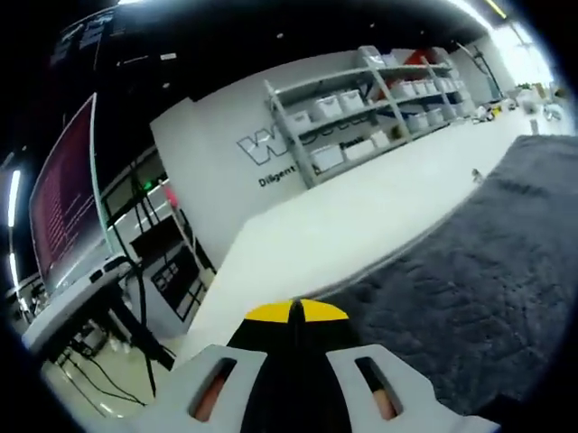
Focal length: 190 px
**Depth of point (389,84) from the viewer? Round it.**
Somewhere near 260 cm.

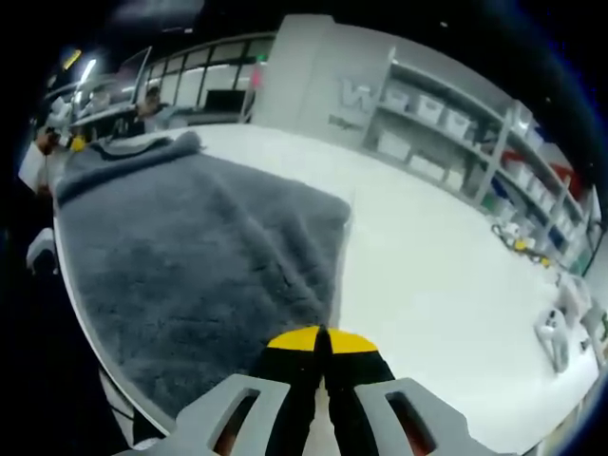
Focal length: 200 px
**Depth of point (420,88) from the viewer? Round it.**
Somewhere near 186 cm.

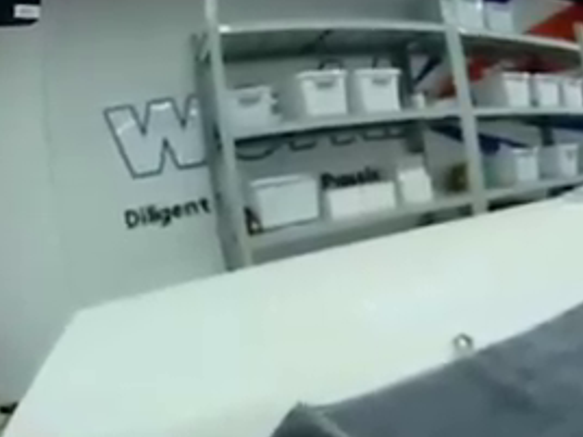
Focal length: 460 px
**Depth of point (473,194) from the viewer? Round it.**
Somewhere near 277 cm.

